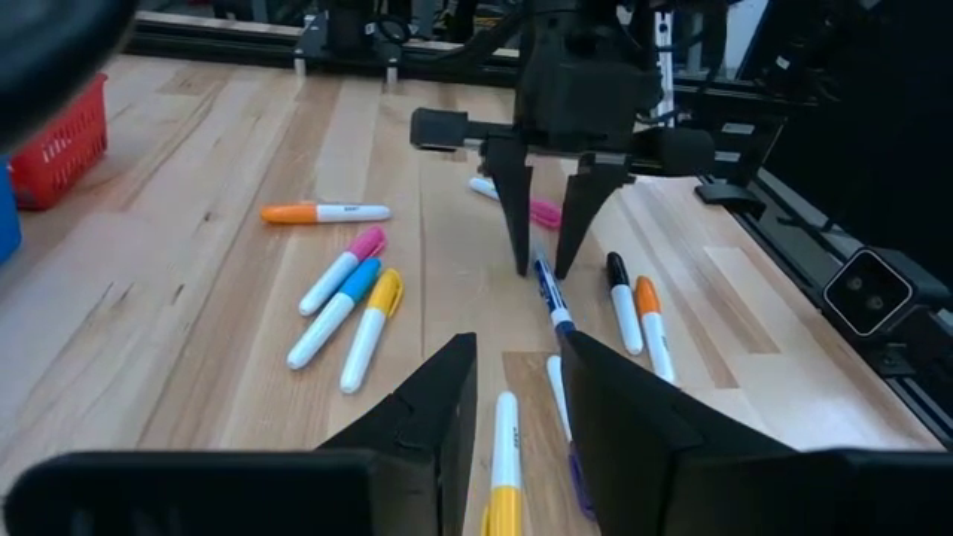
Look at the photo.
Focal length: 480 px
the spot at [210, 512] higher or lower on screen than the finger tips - Lower
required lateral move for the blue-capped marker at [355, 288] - Left
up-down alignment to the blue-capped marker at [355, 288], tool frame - 5 cm down
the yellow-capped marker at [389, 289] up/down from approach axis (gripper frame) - 5 cm down
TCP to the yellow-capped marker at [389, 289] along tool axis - 16 cm
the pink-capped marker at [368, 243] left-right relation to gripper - Left
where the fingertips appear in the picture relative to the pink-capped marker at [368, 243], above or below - Below
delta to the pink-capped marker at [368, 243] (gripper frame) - 8 cm left, 3 cm down and 20 cm forward
